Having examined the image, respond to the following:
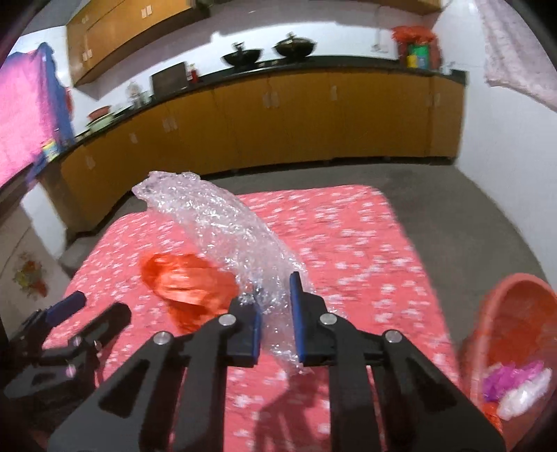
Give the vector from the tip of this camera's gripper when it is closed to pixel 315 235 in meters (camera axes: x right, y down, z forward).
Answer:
(0.045, -0.027, 0.130)

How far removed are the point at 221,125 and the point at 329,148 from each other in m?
0.765

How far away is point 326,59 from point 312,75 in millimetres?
573

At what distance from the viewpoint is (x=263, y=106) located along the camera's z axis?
4.038 feet

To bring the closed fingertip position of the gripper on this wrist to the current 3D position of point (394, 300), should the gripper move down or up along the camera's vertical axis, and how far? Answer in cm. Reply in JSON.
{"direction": "down", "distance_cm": 3.3}

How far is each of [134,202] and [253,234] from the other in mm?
2019

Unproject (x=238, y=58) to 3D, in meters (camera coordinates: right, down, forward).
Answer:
(-0.271, -1.181, 1.136)

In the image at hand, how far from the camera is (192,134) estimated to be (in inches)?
53.62

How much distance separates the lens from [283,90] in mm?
1155

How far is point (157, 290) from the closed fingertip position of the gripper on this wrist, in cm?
10.9

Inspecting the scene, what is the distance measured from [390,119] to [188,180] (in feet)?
4.997

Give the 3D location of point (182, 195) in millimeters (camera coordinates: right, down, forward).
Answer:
(-61, -20, 126)

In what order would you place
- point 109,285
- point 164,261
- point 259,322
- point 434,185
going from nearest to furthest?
point 259,322, point 164,261, point 109,285, point 434,185

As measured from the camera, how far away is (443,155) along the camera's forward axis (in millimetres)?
1280

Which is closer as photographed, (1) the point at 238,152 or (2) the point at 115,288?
(2) the point at 115,288

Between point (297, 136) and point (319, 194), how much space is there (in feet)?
3.857

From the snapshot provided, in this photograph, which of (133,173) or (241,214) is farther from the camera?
(133,173)

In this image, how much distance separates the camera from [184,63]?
137.8cm

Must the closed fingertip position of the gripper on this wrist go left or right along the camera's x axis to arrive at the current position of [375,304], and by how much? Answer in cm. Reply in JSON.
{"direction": "right", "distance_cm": 9.0}

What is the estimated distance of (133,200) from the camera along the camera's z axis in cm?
166.6

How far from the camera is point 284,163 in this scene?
5.292 feet

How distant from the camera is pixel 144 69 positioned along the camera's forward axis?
1.379m

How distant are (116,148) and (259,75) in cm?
137.6

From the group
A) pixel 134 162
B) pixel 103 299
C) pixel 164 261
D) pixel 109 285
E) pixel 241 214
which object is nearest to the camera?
pixel 241 214

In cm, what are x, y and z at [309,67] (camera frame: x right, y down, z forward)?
(19.7, -98.2, 104.4)

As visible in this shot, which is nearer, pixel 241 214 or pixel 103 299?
pixel 241 214

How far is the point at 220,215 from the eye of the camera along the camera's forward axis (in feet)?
0.376
